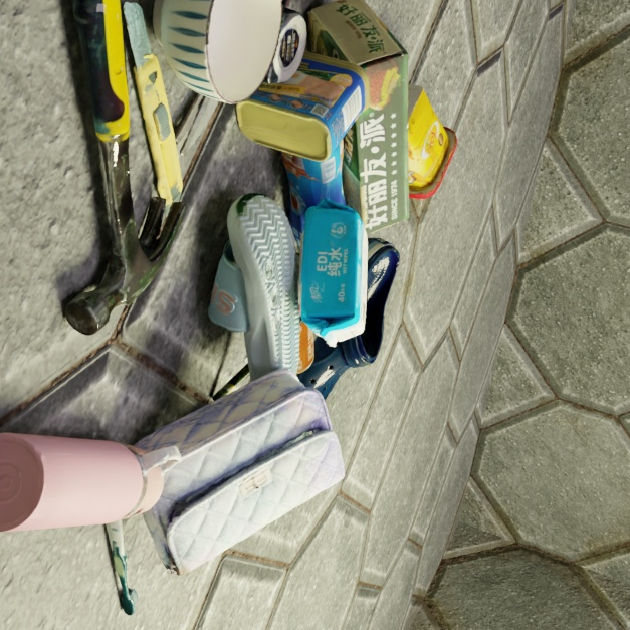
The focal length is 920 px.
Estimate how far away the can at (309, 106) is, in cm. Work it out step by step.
Endpoints: (235, 108), (365, 108)
True span ≈ 12.1 cm
Span in the image = 365 - 235 = 130 px
Distance = focal length × true span / span in the image = 920 × 12.1 / 130 = 85.6 cm
